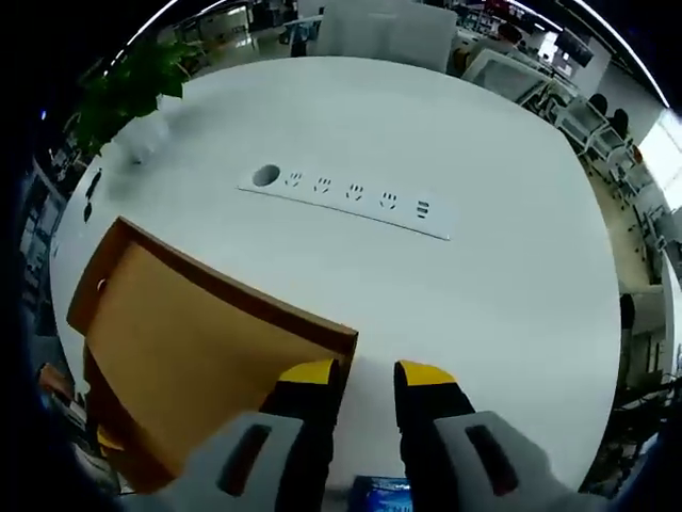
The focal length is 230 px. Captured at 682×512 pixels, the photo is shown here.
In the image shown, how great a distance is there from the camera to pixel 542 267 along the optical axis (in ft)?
0.770

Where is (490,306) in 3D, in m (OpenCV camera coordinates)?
(0.146, 0.051, 0.214)

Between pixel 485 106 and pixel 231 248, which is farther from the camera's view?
pixel 485 106

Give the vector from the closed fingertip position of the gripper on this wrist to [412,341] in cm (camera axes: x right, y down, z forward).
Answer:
(4.0, 2.3, 7.2)

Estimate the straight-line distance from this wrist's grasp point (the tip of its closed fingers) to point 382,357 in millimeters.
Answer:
76

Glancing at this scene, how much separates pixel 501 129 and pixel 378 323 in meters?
0.488

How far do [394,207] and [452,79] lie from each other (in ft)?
1.916

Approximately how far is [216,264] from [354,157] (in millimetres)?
228

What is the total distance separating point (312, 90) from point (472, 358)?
0.566m

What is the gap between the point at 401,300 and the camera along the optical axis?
8.51 inches

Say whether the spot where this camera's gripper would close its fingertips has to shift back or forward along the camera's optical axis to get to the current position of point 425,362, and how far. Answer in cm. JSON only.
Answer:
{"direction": "forward", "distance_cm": 6.5}

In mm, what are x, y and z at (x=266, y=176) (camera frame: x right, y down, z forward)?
(-127, -116, 277)

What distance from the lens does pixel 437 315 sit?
210 mm

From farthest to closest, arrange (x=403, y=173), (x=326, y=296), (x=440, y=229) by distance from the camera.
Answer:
(x=403, y=173) → (x=440, y=229) → (x=326, y=296)

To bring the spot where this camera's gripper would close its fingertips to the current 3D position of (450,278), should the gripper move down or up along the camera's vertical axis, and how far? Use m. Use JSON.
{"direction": "up", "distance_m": 0.035}

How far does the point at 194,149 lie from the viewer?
1.033 feet

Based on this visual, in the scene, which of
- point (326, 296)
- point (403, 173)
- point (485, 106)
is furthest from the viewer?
point (485, 106)

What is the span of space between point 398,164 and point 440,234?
0.385ft

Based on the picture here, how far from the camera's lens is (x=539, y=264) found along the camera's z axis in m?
0.236

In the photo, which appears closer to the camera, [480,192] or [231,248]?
[231,248]

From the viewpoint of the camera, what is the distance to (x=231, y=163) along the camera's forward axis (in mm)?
290

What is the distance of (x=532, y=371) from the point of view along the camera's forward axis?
0.594 feet

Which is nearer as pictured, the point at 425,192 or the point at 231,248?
the point at 231,248

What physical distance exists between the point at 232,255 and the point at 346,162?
0.625 ft

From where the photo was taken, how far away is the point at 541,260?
23.8 centimetres

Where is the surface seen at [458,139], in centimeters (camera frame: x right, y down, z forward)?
(17.6, -21.3, 32.6)

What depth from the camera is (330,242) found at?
0.783 ft
